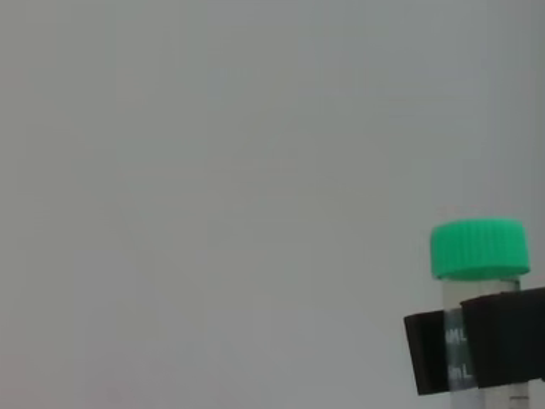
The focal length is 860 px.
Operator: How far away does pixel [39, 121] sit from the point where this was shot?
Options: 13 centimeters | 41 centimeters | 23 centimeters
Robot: 41 centimeters
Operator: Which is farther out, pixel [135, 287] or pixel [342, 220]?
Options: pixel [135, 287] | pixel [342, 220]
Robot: pixel [342, 220]
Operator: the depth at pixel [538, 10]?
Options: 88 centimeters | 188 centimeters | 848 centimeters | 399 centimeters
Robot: 88 centimeters
